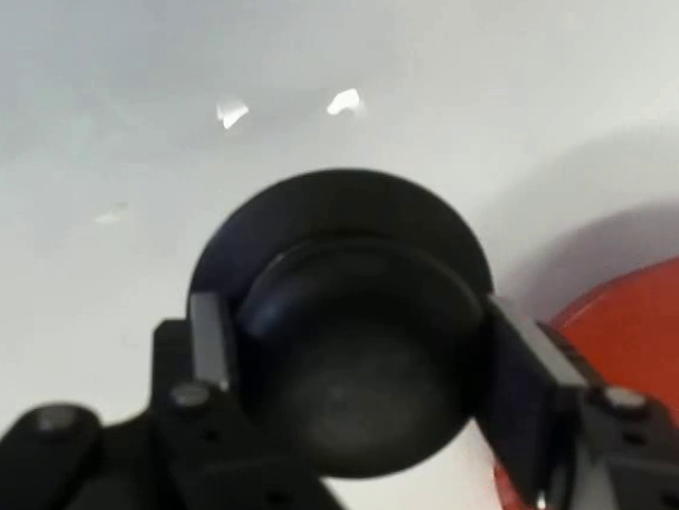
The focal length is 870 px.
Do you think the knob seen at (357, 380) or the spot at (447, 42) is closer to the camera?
The nearer one is the knob seen at (357, 380).
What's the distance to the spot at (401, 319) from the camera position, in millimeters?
The spot at (401, 319) sits about 157 mm away.
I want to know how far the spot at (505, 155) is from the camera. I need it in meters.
Looks like 0.407 m.
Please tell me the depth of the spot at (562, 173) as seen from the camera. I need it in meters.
Approximately 0.414 m.
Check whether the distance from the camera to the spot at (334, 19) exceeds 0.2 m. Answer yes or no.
Yes
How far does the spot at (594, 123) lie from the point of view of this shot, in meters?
The spot at (594, 123) sits about 0.408 m away.
